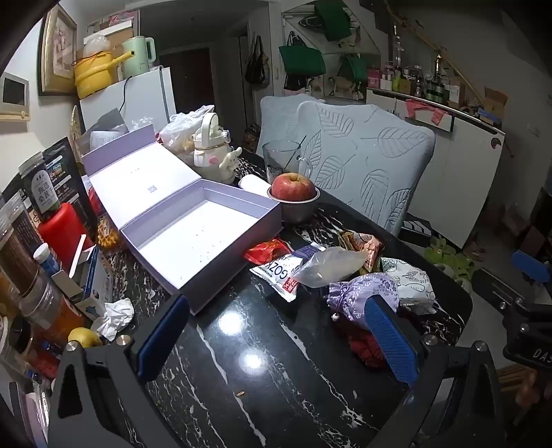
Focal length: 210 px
Input: Find the difference in distance from the camera, pixel column 390, row 222 versus the white leaf-print sachet at column 411, row 279. Give it in centimetres. Round it.
Output: 25
Input: Find the difference in distance from the camera, the open lilac box at column 204, row 238 versus the black marble table at column 262, row 365. Give it in centimetres. Round it.
Output: 17
Input: Find the difference in distance from the camera, the apple at column 293, row 188 versus the crumpled tissue at column 116, row 317. Give it in centimetres. Round it.
Output: 12
Input: Find the difference in distance from the camera, the cream kettle-shaped bottle at column 216, row 152 versus pixel column 151, row 314. Give it in centimetres. Round it.
Output: 20
Input: Find the difference in distance from the camera, pixel column 336, row 329 versus the red fluffy pompom at column 362, row 341. Give it in centimetres. Round it.
Output: 4
Input: Can you tell how much farther the camera is from pixel column 243, row 69 than from pixel column 434, row 325 (centimetres)? Round it.
Output: 216
